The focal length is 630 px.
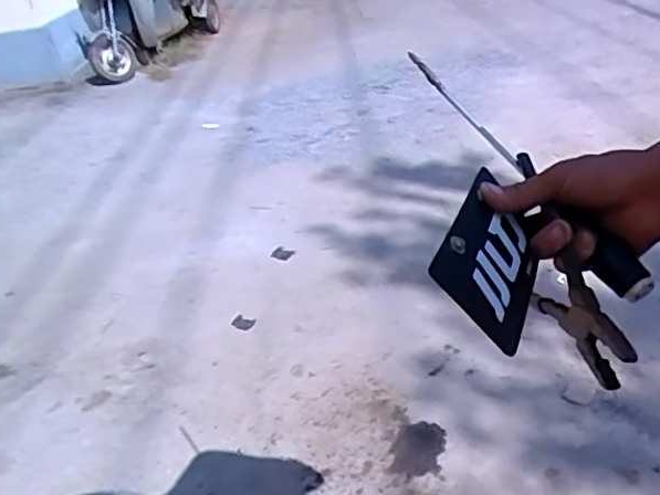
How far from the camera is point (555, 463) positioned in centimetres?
148.0

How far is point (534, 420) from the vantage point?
1.60m

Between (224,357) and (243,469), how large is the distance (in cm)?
43.2

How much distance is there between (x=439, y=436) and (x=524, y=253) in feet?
3.97

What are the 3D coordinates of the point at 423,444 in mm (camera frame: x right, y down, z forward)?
(237, 497, 1576)

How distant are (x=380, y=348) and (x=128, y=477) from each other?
78.5cm

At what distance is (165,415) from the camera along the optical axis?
5.808 feet

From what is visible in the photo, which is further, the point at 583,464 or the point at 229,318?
the point at 229,318

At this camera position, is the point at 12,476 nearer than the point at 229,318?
Yes

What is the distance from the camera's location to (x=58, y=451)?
162.1 cm

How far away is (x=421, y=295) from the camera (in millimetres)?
2096

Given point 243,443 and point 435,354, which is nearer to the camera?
point 243,443

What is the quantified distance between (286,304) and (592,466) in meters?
1.08

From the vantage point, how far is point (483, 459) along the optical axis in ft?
4.92

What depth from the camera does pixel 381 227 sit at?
2500 mm

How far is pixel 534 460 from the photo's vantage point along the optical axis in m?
1.49

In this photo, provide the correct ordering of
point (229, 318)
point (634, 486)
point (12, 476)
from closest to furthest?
point (634, 486) → point (12, 476) → point (229, 318)

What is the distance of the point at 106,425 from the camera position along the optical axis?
5.767 feet

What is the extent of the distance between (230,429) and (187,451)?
121mm

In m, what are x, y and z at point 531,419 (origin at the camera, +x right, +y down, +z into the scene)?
(0.517, 0.442, 1.597)

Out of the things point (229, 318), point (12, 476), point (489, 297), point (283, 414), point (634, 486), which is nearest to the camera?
point (489, 297)

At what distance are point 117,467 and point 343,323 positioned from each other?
0.78m

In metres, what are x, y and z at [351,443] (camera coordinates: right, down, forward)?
(0.055, 0.507, 1.628)
